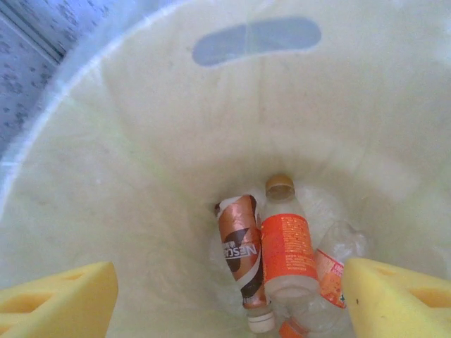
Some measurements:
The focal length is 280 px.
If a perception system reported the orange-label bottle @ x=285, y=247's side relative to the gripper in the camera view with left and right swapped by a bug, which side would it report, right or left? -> left
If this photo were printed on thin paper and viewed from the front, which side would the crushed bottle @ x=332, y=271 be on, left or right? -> right
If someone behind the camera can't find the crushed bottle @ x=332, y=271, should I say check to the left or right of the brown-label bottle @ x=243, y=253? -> right
